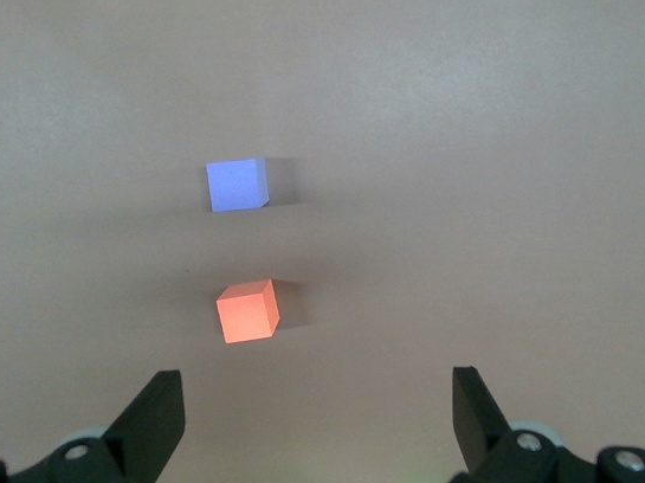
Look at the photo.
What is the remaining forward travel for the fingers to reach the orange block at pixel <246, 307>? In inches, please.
~16.4in
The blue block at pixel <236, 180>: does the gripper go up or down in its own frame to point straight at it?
up
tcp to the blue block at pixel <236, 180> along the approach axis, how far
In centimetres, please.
~40.7cm
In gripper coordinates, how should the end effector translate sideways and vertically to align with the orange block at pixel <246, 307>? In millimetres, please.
left by 117mm, down by 116mm
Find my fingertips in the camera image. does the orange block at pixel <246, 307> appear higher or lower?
higher
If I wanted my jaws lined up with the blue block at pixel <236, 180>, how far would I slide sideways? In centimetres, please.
left by 12.3cm
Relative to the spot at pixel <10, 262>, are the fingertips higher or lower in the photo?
lower
